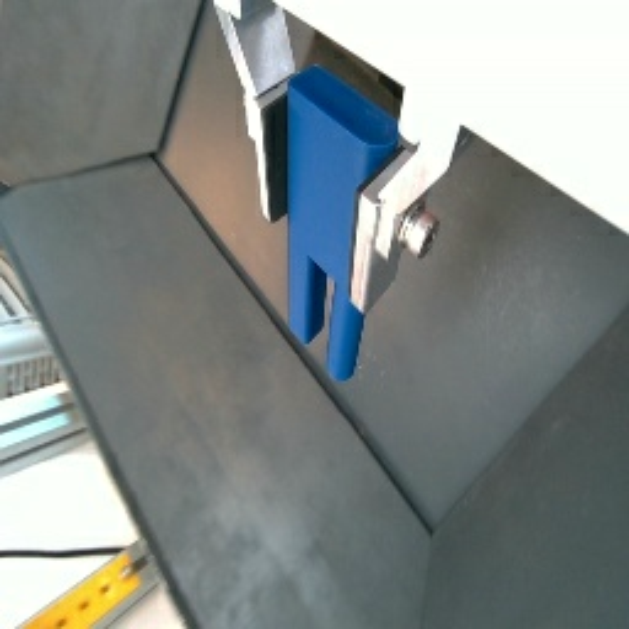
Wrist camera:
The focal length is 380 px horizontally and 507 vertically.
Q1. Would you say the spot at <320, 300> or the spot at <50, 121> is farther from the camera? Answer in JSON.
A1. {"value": "spot at <50, 121>"}

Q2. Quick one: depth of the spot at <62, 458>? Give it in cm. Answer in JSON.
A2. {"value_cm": 46.6}

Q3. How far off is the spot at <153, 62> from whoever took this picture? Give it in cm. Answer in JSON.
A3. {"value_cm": 48.7}

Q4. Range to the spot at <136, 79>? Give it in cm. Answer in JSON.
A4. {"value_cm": 49.4}

